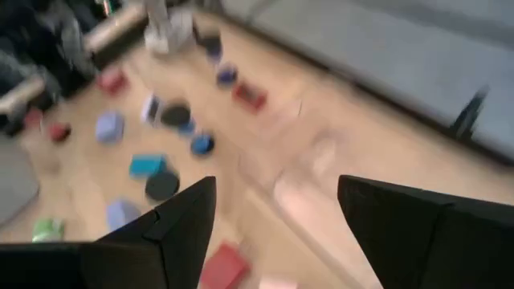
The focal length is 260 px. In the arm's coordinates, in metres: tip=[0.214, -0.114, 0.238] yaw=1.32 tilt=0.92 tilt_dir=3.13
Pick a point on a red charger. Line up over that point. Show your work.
Red charger: pixel (249, 95)
Where the gripper would land: (324, 259)
Gap right in the picture ≈ -0.099 m
Gap up in the picture ≈ 0.274 m
Picture right, in the arm's axes = (cos(yaw), sin(yaw)) = (cos(1.32), sin(1.32)) = (0.248, 0.969)
Picture up, in the arm's axes = (-sin(yaw), cos(yaw)) = (-0.969, 0.248)
Move = gap right · picture right + gap up · picture up = -0.099 · (0.248, 0.969) + 0.274 · (-0.969, 0.248) = (-0.290, -0.028) m
Target = tip + move = (0.214, -0.114) + (-0.290, -0.028) = (-0.076, -0.142) m
Distance to move = √((-0.290)² + (-0.028)²) = 0.291 m
Lined up before the move (within 0.02 m)? 0.291 ≥ 0.02, so no
